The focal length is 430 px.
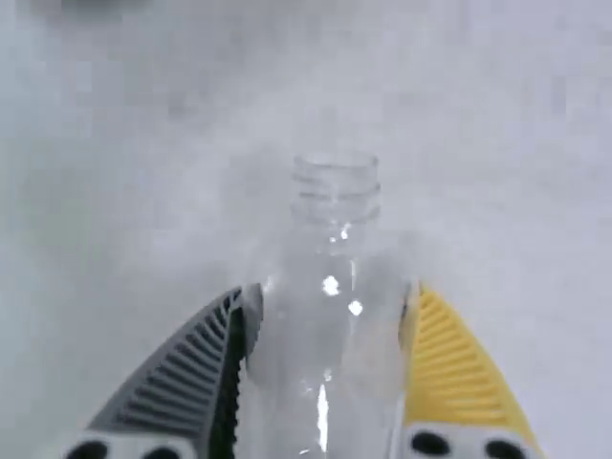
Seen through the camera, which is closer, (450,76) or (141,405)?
(141,405)

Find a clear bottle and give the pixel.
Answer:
[330, 316]

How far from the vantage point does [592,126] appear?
0.136 m

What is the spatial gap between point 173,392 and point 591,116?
0.478 feet

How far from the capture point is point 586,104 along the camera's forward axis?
135 mm

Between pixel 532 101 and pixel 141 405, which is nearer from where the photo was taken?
pixel 141 405

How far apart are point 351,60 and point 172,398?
0.112 meters

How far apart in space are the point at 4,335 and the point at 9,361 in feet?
0.045

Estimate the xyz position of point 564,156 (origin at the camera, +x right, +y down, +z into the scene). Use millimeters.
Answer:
(83, -24, 139)

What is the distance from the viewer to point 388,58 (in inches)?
5.46

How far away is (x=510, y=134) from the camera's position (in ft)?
0.456

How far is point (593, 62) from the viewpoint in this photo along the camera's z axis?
0.131 metres

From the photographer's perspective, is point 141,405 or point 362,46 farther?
point 362,46

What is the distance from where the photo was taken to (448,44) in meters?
0.135

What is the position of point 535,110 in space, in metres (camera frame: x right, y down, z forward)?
(0.072, -0.038, 0.137)

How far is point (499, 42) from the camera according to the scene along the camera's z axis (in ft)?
0.438

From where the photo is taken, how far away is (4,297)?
0.183 metres
